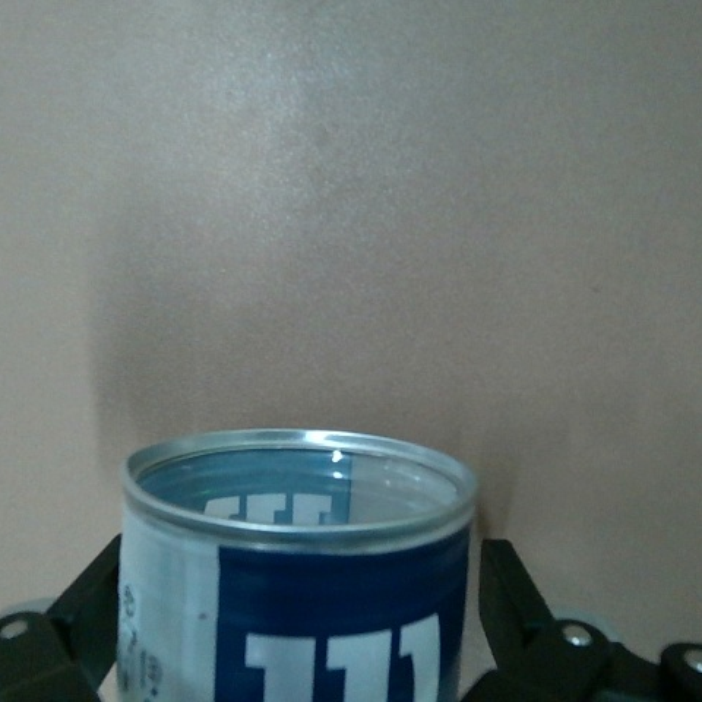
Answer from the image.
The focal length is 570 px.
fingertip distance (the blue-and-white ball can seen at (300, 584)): 81 millimetres
